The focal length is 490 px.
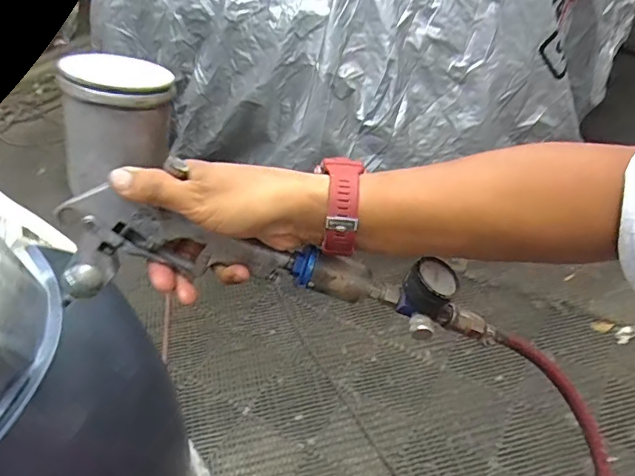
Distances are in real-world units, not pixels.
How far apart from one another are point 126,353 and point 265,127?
1.051 metres

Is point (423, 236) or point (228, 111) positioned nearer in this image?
point (423, 236)

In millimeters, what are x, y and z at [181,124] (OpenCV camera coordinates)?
(-469, -391, 1676)

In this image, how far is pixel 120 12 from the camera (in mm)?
1505

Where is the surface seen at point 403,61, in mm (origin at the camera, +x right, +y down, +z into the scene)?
(227, -467, 1289)

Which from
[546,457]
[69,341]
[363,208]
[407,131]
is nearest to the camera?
[363,208]

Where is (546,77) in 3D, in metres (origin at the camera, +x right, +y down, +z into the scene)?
(0.645, -0.451, 1.371)

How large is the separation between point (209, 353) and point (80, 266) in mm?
1120

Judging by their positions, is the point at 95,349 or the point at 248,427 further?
the point at 248,427

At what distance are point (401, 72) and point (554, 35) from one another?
429mm

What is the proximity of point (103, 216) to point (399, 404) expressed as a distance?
44.50 inches

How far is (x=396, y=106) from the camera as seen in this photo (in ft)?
4.418

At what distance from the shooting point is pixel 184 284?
38.2 cm

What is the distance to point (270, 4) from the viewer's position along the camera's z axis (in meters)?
1.280

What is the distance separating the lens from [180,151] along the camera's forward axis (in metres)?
1.739

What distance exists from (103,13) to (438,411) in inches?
61.55

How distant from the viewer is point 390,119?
1366 millimetres

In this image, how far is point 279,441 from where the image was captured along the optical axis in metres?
1.248

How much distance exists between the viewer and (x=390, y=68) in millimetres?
1284

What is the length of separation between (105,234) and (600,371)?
1428mm

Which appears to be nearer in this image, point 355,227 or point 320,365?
point 355,227

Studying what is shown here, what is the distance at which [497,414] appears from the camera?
1.288 metres

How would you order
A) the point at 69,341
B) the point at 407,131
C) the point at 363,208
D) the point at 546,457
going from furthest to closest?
1. the point at 407,131
2. the point at 546,457
3. the point at 69,341
4. the point at 363,208
